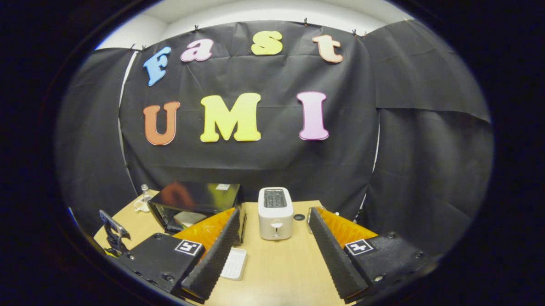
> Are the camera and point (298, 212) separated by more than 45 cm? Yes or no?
yes
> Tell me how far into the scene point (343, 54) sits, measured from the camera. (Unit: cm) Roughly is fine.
69 cm
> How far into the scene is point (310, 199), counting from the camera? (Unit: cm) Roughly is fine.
87 cm
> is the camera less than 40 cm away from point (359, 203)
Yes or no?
no
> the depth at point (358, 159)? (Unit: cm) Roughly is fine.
81 cm
